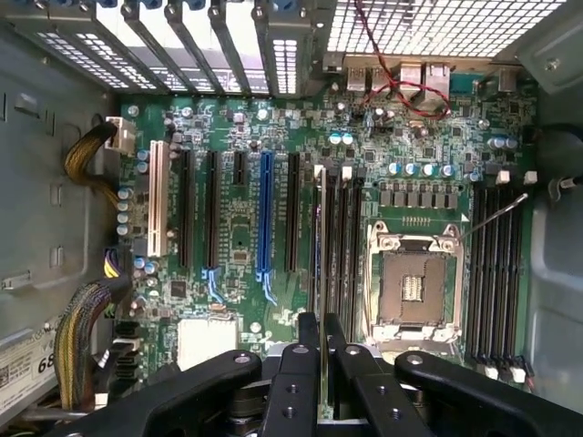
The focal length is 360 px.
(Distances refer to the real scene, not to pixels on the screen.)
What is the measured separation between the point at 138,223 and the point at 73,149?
82 mm

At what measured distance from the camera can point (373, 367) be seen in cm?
10.1

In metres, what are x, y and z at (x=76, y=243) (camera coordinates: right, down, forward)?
(-0.144, 0.014, 0.239)

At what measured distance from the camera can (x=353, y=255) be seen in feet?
0.90

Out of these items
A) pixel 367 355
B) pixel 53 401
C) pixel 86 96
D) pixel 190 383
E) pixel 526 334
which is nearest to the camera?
pixel 190 383

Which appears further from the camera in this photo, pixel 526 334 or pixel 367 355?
pixel 526 334

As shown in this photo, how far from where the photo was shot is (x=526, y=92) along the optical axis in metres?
0.27

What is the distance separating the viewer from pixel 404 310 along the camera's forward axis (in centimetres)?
27.8

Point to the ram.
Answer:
(321,238)

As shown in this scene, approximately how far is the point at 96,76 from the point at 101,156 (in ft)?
0.18

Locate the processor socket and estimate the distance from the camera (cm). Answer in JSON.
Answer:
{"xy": [412, 288], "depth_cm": 27.8}

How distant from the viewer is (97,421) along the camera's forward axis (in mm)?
74

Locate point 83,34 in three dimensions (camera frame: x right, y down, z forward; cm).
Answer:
(-10.5, -9.6, 17.9)

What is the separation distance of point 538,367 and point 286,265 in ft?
0.67

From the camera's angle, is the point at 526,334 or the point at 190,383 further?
the point at 526,334

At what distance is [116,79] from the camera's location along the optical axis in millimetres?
247

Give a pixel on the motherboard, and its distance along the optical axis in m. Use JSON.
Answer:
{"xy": [236, 228], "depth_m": 0.279}

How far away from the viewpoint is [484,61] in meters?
0.24

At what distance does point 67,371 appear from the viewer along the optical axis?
20.0 cm

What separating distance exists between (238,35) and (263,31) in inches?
0.65
